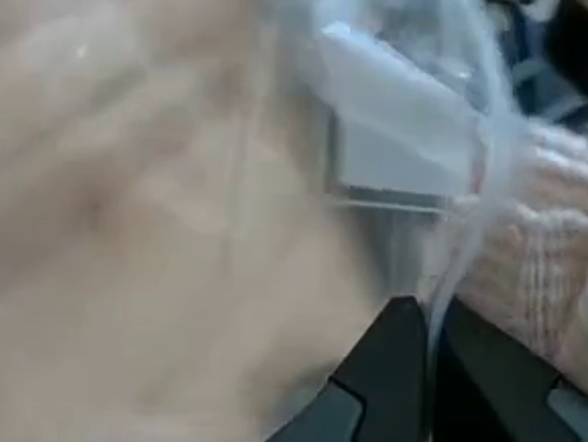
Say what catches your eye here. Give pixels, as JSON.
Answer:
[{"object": "crinkly clear plastic bag", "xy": [393, 80]}]

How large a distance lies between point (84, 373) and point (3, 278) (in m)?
0.06

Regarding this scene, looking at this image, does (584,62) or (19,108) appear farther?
(19,108)

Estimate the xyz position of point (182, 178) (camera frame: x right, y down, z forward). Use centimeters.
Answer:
(-6.1, -2.4, 37.3)

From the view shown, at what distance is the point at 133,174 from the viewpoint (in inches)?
13.59

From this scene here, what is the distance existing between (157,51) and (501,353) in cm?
32.6

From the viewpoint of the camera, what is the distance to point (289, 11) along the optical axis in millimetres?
490

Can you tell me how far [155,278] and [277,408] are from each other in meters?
0.13

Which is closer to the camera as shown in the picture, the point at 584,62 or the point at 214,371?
the point at 584,62

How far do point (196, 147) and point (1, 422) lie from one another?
0.580 ft

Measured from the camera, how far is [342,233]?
515mm

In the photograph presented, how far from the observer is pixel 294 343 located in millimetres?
445

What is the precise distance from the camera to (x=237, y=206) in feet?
1.35

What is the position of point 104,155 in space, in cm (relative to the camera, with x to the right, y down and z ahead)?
(-9.2, -3.2, 33.1)

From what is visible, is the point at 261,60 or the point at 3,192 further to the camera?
the point at 261,60

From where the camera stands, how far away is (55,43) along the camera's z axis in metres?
0.31

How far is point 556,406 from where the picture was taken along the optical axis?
0.07 metres

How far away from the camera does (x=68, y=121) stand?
0.32m
